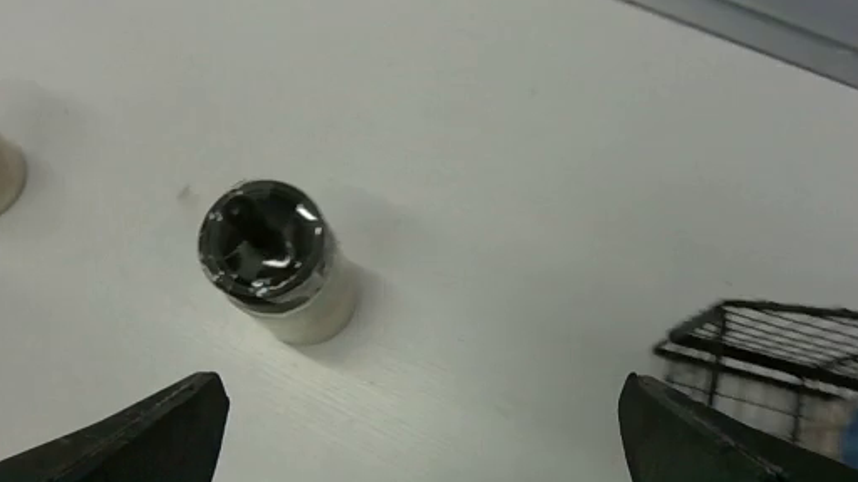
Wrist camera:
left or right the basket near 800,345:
Right.
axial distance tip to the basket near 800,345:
6.0 inches.
